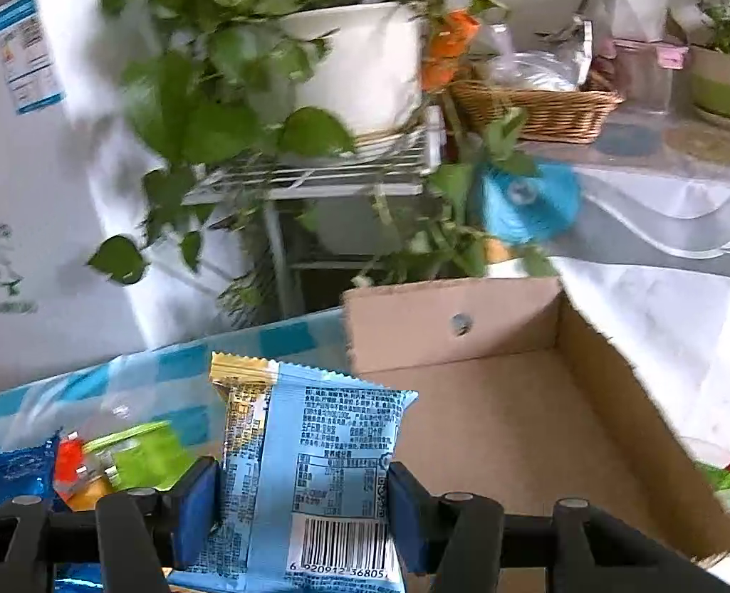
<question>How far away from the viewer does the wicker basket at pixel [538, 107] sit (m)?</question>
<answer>0.510</answer>
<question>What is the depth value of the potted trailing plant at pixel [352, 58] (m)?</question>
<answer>0.420</answer>
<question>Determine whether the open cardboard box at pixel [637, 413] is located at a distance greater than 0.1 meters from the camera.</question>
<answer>yes</answer>
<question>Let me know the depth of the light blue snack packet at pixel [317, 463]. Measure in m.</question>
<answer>0.128</answer>
